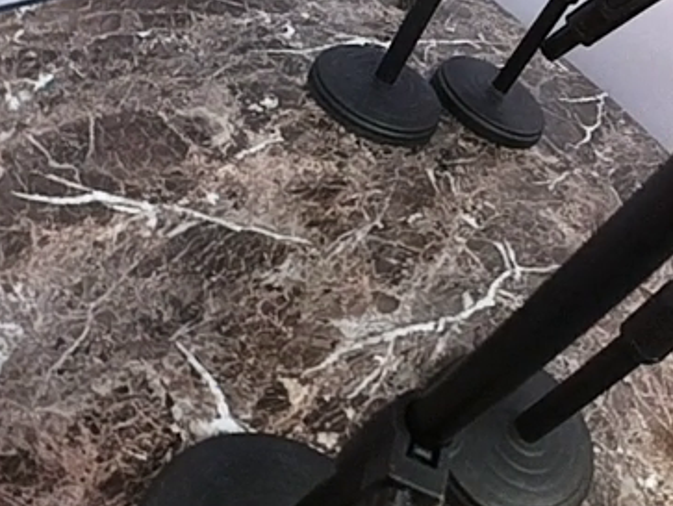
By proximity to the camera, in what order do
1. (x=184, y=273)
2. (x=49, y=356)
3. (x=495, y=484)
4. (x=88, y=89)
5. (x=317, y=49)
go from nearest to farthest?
(x=49, y=356)
(x=495, y=484)
(x=184, y=273)
(x=88, y=89)
(x=317, y=49)

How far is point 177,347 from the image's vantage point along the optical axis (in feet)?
0.97

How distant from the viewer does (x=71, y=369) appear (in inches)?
10.56

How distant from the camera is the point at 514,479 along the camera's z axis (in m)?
0.29

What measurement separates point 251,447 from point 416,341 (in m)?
0.13

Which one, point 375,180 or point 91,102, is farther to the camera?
point 375,180

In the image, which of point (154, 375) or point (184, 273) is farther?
point (184, 273)

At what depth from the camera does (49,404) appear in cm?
25.4

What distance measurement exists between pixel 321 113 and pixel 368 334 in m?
0.18

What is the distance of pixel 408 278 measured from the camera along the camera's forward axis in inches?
15.08

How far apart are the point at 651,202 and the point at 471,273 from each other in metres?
0.32

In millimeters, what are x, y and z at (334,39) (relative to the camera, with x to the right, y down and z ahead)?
(-3, -184, 531)

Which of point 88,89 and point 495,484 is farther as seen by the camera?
point 88,89

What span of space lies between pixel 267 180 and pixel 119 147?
0.09 m

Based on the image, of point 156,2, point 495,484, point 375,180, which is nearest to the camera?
point 495,484

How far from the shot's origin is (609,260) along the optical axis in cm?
9.6

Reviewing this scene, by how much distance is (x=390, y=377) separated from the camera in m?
0.33

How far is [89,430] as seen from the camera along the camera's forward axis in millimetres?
255

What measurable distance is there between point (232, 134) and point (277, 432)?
7.96 inches

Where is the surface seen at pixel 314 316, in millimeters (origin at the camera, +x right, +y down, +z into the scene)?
(-12, 34, 339)

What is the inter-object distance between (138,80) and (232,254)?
152mm

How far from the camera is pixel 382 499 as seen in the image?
12.8cm

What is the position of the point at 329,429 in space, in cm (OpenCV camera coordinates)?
(-0.4, 8.5, 30.0)
